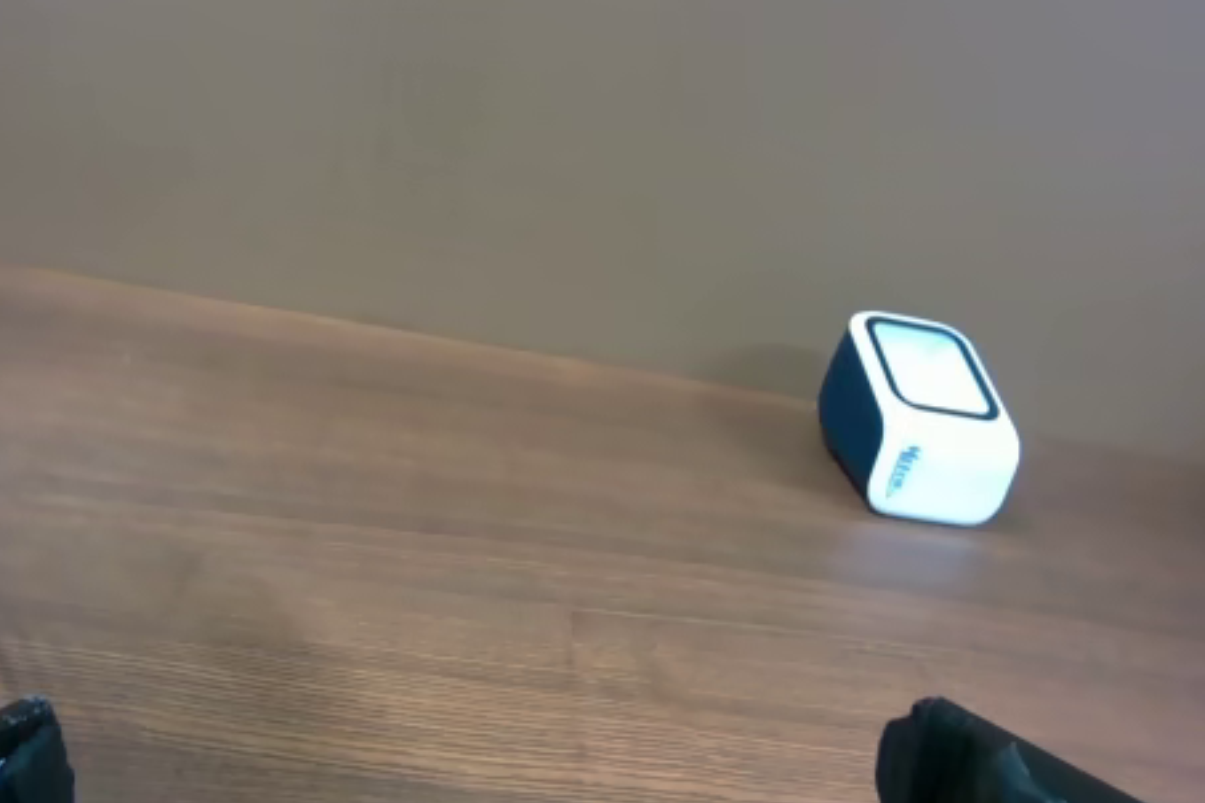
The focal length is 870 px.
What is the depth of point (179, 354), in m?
0.53
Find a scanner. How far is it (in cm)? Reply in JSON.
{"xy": [921, 418], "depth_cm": 50.3}
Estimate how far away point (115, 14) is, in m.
0.53
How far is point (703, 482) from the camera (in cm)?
51.6
